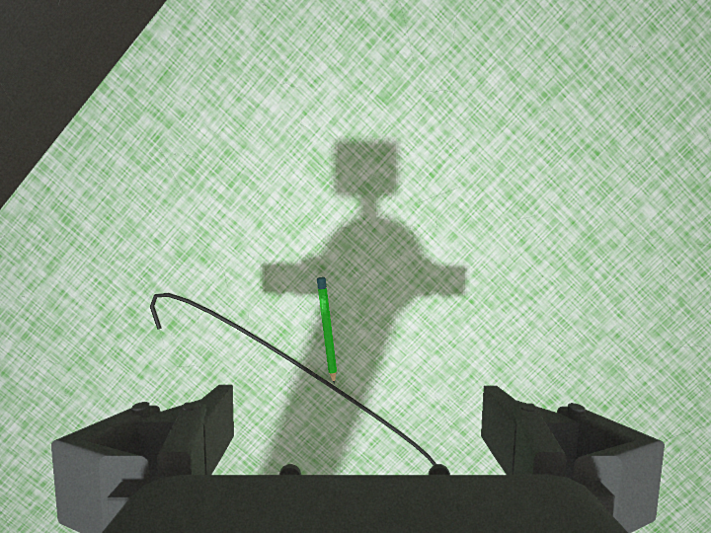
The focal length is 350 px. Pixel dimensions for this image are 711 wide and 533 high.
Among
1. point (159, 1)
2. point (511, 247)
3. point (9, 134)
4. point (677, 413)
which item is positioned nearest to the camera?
point (511, 247)

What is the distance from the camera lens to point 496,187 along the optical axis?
341 mm

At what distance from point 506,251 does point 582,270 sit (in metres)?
0.079

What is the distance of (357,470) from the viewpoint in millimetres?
377

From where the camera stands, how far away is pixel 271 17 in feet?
1.050

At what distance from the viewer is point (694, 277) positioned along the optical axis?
353 mm

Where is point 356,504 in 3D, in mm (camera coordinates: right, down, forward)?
(0, 45, 67)

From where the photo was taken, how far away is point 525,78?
328 millimetres

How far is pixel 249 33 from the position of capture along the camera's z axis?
32.2cm

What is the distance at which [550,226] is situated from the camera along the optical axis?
0.346m

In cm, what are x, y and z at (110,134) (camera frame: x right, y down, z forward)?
(-23.1, -12.4, 33.2)

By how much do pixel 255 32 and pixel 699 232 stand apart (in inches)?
18.37

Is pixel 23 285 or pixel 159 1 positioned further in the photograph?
pixel 159 1

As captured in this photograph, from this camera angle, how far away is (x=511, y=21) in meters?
0.322

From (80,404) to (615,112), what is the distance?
0.604 m

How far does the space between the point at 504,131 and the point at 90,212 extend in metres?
0.404

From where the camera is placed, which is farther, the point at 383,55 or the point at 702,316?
the point at 702,316
